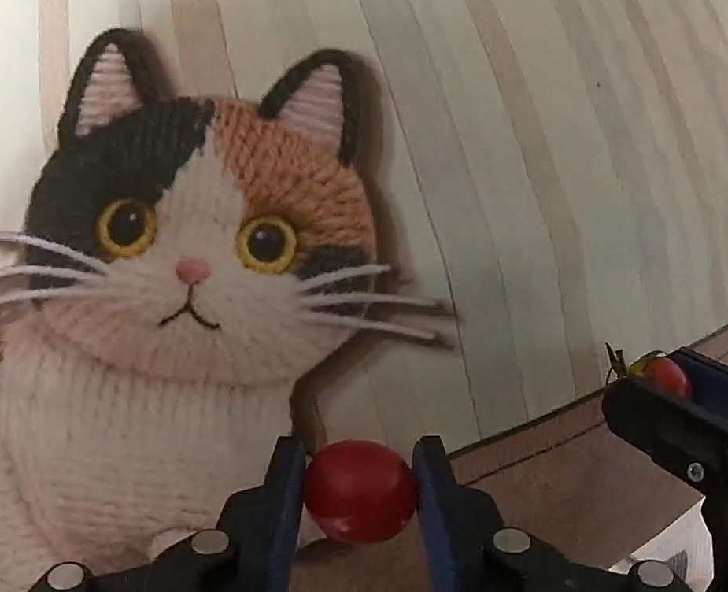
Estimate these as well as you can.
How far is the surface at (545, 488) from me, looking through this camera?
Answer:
0.128 m
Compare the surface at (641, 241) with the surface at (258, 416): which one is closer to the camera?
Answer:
the surface at (258, 416)
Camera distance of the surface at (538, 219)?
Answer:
0.132 m
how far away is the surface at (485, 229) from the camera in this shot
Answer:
0.127 m
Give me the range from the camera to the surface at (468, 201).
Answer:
0.127 m
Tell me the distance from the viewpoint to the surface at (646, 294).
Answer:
0.140 m
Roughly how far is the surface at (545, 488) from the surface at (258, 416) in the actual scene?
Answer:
0.086 m
